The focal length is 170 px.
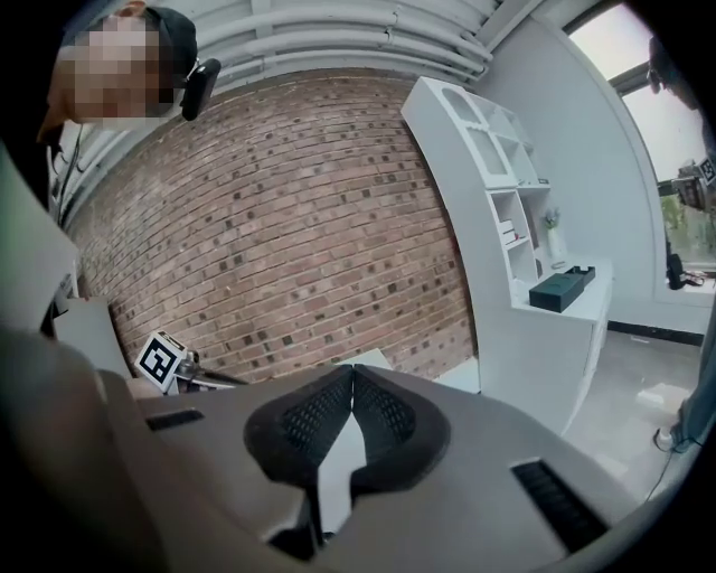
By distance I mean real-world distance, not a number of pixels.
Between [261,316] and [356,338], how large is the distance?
1.461 ft

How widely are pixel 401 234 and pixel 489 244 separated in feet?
1.34

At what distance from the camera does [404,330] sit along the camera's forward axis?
0.81m

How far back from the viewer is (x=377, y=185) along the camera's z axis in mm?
771

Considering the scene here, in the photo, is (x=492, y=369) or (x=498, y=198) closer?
(x=498, y=198)

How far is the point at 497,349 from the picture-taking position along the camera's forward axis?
0.70m

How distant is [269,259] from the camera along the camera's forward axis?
27.17 inches

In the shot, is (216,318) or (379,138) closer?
(216,318)

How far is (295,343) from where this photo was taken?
0.72 m

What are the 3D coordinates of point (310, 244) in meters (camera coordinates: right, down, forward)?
(-0.200, -0.169, 0.721)

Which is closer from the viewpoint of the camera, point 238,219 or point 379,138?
point 238,219

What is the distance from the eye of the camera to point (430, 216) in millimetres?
828

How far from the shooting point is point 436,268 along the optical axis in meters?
0.84

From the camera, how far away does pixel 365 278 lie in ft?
2.52

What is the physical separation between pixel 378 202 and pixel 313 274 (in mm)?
467

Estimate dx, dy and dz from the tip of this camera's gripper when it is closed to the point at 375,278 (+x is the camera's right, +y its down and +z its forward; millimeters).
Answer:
(97, -75, 673)

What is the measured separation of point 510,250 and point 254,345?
4.471 ft

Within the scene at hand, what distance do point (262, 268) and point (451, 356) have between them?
1117 millimetres

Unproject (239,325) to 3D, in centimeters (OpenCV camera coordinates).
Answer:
(-52.8, 19.3, 67.2)

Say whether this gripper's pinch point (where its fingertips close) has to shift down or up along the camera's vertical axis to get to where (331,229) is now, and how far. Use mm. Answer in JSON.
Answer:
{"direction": "up", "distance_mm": 291}

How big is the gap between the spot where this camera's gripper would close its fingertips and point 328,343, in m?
0.69

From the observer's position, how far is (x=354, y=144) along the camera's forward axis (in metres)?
0.74

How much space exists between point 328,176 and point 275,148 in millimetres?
323

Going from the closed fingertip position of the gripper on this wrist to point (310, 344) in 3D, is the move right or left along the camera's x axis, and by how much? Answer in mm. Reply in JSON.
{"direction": "left", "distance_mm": 200}

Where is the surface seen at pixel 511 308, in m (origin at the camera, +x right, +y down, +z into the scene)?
(0.681, 0.111, 0.581)
